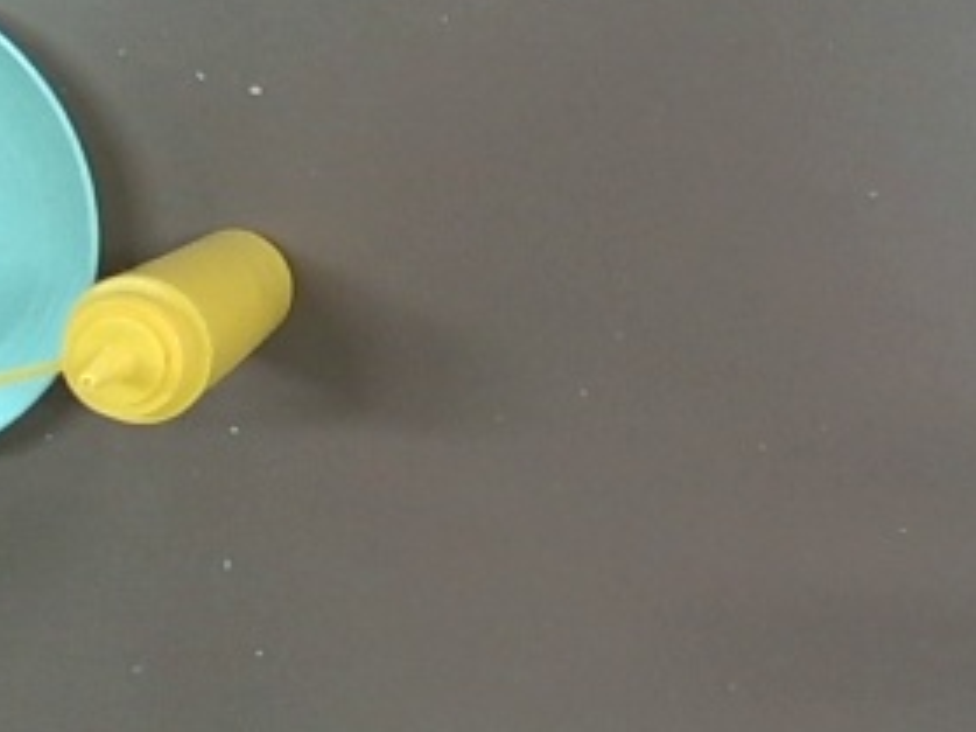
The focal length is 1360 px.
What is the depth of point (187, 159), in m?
0.55
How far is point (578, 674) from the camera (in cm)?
59.5
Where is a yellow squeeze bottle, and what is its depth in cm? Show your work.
Location: (155, 337)
Endpoints: (133, 271), (222, 375)
Span in the image = √((222 − 133)² + (375 − 271)²) = 137 px
Physical span ≈ 4.5 cm
Distance from the camera = focal length × physical span / span in the image = 1360 × 4.5 / 137 = 44.7 cm
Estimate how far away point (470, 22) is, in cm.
53.9
